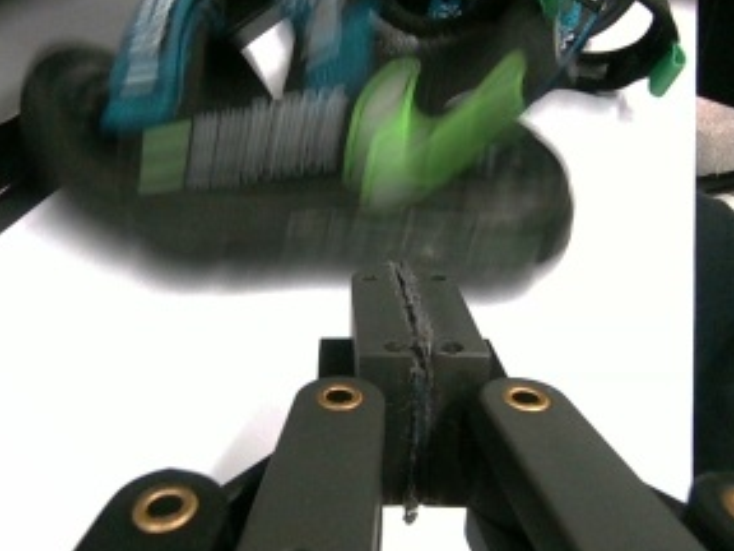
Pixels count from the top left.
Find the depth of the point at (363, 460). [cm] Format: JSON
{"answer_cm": 6.0}
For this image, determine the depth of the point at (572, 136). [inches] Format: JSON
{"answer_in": 10.8}
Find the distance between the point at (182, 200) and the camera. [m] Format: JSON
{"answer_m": 0.175}
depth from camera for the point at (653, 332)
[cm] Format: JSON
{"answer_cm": 20.3}
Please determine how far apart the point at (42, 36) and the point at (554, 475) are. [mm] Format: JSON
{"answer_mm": 299}
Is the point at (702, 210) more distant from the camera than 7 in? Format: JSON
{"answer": true}
